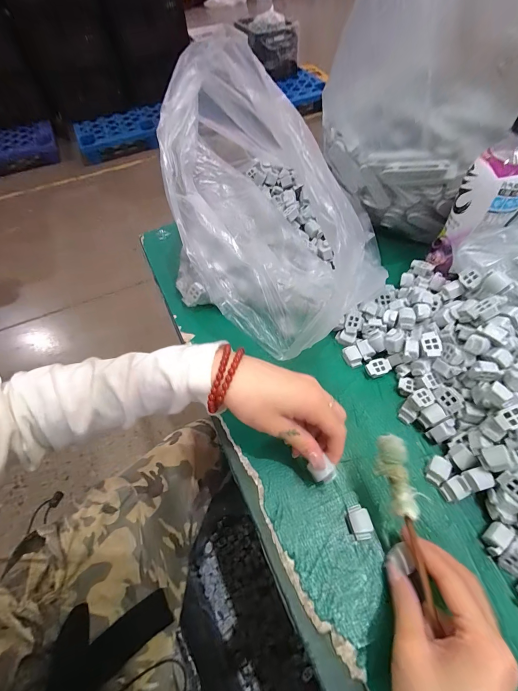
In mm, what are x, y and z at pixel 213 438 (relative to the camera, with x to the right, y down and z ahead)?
(-87, 180, 618)

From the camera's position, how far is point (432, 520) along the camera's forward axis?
287 millimetres

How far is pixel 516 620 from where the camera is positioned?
0.808ft

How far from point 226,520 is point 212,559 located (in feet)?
0.340

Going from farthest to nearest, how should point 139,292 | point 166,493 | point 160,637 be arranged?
point 139,292
point 166,493
point 160,637

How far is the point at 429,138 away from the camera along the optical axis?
379mm

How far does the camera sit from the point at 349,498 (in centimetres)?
29.9

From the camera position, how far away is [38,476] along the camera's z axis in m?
1.099

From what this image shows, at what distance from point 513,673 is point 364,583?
0.319 feet

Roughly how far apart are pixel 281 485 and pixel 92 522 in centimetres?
30.1

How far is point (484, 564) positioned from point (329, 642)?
0.144 metres

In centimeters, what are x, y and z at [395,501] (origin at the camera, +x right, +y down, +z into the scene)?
(10.4, 11.9, 24.4)

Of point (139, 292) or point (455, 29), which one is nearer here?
point (455, 29)

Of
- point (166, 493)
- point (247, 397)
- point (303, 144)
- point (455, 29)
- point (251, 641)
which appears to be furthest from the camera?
point (251, 641)

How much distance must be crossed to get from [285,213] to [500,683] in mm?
468

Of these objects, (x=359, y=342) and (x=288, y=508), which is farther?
(x=359, y=342)

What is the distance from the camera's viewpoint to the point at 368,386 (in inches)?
14.47

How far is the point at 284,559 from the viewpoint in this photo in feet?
0.897

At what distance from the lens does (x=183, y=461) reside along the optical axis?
55.3cm

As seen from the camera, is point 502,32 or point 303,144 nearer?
point 303,144

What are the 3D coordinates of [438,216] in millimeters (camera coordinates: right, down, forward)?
(242, -174, 431)

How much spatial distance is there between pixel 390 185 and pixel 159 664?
67.1 centimetres

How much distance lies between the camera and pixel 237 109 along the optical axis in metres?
0.399
